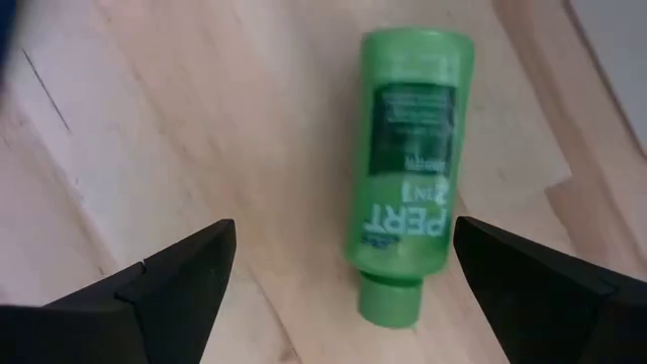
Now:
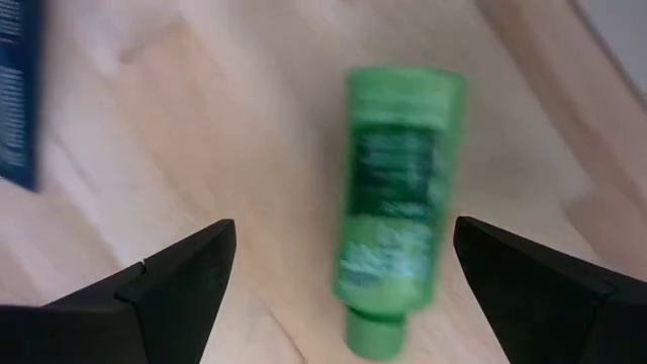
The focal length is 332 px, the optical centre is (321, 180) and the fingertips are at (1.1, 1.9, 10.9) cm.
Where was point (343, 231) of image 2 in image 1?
[360, 193]
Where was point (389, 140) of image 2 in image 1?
[411, 97]
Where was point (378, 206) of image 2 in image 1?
[401, 163]
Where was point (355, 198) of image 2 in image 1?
[372, 160]
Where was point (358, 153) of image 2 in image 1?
[378, 113]
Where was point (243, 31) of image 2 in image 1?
out of view
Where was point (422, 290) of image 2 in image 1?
[441, 252]
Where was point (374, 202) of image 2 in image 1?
[397, 159]
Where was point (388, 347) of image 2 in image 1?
[405, 311]
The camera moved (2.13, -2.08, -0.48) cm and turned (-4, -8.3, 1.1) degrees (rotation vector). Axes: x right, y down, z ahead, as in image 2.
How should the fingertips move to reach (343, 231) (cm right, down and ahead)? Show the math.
In image 1: (360, 193)
Lens distortion: small
Corrected for the turn = (360, 193) rotated by (4, 8.3, -1.1) degrees = (410, 169)
Shift in x = 410 − 343 = 67 px
Pixels from centre = 410 − 321 = 89 px
Depth = (focal length × move right − pixels from centre × move ahead) / shift = (332 × 2.13 − 89 × (-0.48)) / 67 = (707.16 − (-42.72)) / 67 = 749.88 / 67 = 11.2 cm
Right of the camera = (x − centre x) × depth / focal length = (343 − 321) × 11.2 / 332 = 0.7 cm
Down from the camera = (y − centre y) × depth / focal length = (231 − 180) × 11.2 / 332 = 1.7 cm
Offset = (right, down, depth) − fingertips = (0.7, 1.7, 11.2) − (1.1, 1.9, 10.9) = (-0.4, -0.2, 0.3) cm
Would closing now pinch that exact spot? yes
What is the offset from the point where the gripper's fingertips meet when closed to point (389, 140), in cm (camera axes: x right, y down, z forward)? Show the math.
In image 1: (411, 97)
Lens distortion: small
Corrected for the turn = (411, 97) rotated by (4, 8.3, -1.1) degrees = (466, 64)
Shift in x = 466 − 389 = 77 px
Pixels from centre = 466 − 321 = 145 px
Depth = (focal length × move right − pixels from centre × move ahead) / shift = (332 × 2.13 − 145 × (-0.48)) / 77 = (707.16 − (-69.6)) / 77 = 776.76 / 77 = 10.1 cm
Right of the camera = (x − centre x) × depth / focal length = (389 − 321) × 10.1 / 332 = 2.1 cm
Down from the camera = (y − centre y) × depth / focal length = (140 − 180) × 10.1 / 332 = -1.2 cm
Offset = (right, down, depth) − fingertips = (2.1, -1.2, 10.1) − (1.1, 1.9, 10.9) = (1.0, -3.1, -0.8) cm
Would closing now pinch that exact spot? no
